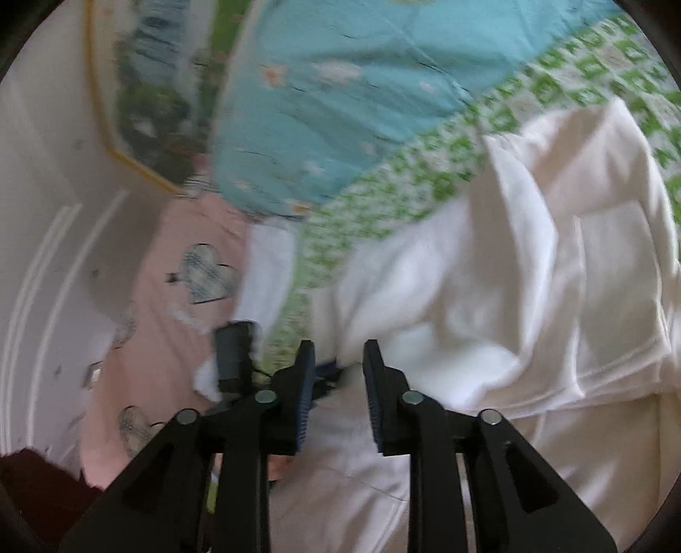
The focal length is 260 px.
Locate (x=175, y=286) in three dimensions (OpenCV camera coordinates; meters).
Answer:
(-0.494, 0.019, 0.689)

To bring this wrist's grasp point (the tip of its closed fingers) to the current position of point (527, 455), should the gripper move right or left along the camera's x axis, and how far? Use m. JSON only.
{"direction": "right", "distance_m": 0.052}

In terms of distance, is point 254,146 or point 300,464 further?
point 254,146

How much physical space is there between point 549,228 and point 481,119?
0.213 meters

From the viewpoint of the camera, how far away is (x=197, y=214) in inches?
31.26

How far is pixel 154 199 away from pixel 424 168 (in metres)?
2.120

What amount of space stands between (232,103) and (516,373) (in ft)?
2.280

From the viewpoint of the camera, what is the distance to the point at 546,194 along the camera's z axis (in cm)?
17.1

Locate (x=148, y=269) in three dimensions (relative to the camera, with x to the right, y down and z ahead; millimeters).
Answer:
(-587, -33, 658)

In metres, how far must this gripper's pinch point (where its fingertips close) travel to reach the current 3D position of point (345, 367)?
0.147

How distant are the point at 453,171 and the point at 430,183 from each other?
0.043m

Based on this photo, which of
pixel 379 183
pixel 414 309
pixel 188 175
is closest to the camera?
pixel 414 309

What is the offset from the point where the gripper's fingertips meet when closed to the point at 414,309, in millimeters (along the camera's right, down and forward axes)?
(73, -9, 116)

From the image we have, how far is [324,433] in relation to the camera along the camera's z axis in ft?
0.946

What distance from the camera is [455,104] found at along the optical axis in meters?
0.305

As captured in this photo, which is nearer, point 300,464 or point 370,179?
point 300,464

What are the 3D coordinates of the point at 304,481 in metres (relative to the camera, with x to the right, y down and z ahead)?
(-0.042, 0.248, 0.251)

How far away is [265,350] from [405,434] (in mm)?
612

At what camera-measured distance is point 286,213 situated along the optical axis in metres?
0.749

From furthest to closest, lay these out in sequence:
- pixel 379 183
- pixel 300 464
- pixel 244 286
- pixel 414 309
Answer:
pixel 244 286 → pixel 379 183 → pixel 300 464 → pixel 414 309

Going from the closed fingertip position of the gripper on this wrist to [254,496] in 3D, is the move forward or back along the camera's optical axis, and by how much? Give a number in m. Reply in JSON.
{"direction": "back", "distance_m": 0.086}

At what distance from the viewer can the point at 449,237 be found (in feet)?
0.811

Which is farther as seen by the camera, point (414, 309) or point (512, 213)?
point (414, 309)

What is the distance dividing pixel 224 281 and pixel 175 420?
2.666ft

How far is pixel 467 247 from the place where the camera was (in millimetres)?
226

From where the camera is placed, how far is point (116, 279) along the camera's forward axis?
6.896ft

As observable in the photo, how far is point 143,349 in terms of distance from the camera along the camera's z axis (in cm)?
59.5
